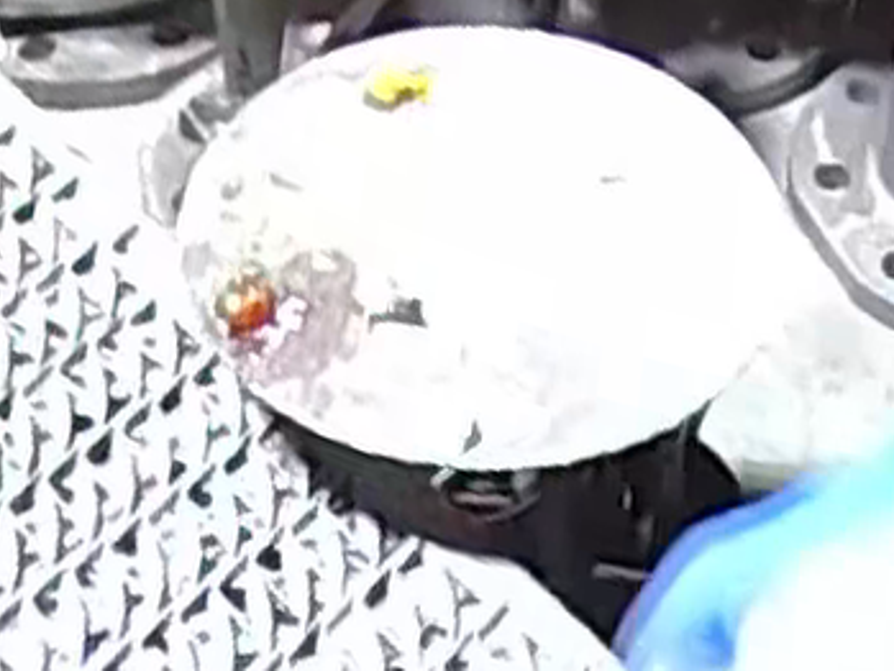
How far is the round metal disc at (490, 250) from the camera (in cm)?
53.5
